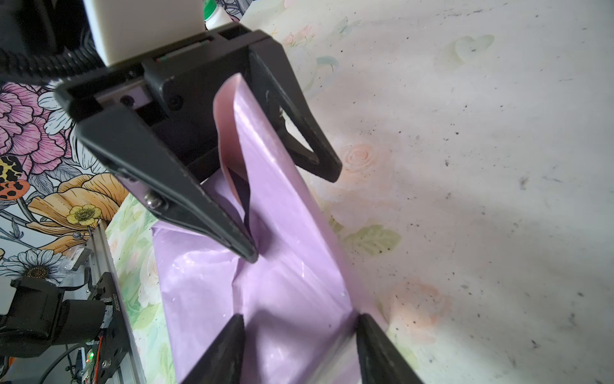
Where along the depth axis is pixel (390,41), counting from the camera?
29.0 centimeters
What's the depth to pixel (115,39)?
10.3 centimeters
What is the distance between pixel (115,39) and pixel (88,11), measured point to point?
1.1 centimeters
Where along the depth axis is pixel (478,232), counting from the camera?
17.1 centimeters
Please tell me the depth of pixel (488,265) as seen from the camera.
16.1 centimeters
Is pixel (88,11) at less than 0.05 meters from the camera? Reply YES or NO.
NO
